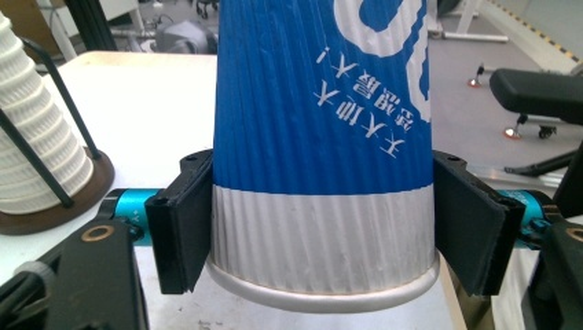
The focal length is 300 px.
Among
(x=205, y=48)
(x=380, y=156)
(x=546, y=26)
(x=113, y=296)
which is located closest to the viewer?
(x=113, y=296)

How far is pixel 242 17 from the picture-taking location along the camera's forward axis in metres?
0.07

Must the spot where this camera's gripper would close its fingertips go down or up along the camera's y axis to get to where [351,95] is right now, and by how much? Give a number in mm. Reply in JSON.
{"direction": "up", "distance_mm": 23}

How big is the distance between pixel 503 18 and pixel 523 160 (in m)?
2.13

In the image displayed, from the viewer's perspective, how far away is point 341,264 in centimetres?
7.0

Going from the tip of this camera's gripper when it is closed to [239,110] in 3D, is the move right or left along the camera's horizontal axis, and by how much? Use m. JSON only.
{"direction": "left", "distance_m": 0.022}

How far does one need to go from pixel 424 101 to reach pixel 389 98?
0.01 metres

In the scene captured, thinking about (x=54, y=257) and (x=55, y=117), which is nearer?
(x=54, y=257)

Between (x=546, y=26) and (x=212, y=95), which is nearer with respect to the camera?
(x=212, y=95)

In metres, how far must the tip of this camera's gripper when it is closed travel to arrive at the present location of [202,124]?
0.29

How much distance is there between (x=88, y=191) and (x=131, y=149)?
3.04 inches

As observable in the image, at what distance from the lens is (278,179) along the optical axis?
0.07 meters

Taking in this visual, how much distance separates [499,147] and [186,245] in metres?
1.76

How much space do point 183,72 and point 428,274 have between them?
0.50 m

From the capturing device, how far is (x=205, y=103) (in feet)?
1.35

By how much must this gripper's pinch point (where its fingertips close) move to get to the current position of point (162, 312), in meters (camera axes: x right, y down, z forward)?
(-0.097, 0.093, 0.087)

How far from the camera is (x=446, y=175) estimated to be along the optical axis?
0.289ft

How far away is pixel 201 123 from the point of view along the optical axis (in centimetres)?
37.3

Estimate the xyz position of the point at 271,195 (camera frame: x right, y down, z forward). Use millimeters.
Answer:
(-5, 7, 71)

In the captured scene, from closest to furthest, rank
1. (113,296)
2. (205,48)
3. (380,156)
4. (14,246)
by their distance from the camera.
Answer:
1. (113,296)
2. (380,156)
3. (14,246)
4. (205,48)

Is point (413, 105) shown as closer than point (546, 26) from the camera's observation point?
Yes

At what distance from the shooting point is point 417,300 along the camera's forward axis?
209 mm

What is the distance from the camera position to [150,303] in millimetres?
205

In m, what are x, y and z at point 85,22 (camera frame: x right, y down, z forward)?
(-0.778, -0.537, 1.118)

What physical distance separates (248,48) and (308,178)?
3.3cm

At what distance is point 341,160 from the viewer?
2.70 inches

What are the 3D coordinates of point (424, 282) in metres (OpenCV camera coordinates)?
(0.034, 0.031, 0.077)
